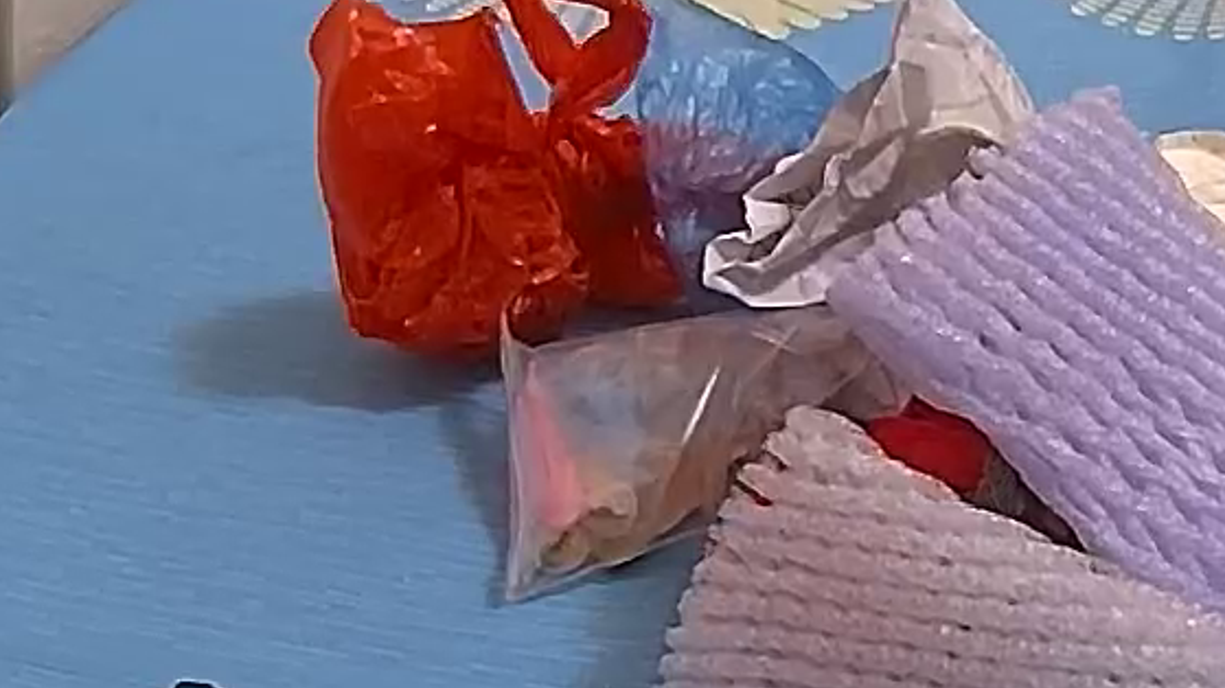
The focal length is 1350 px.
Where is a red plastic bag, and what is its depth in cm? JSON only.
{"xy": [481, 213], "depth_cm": 29.9}
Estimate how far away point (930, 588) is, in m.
0.204
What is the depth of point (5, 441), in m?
0.275
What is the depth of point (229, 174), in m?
0.389
